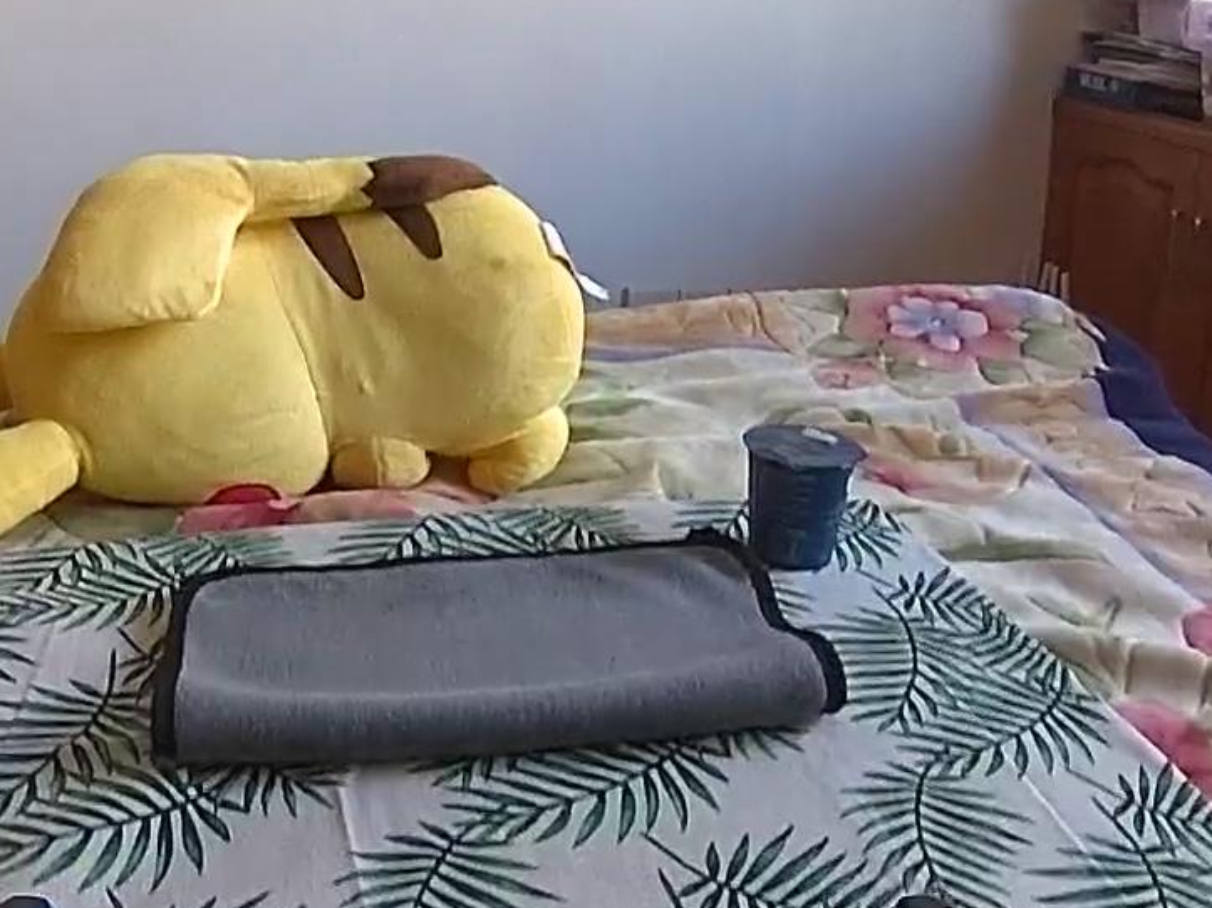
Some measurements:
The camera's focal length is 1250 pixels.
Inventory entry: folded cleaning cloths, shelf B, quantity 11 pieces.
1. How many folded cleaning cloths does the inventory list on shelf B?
The inventory lists 11 pieces on shelf B.
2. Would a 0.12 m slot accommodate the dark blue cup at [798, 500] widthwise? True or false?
True.
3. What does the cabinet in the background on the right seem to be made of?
It seems to be made of reddish-brown wood.
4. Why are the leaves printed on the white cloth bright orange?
They aren't orange; they're green.
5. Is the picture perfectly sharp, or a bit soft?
A bit soft and grainy.
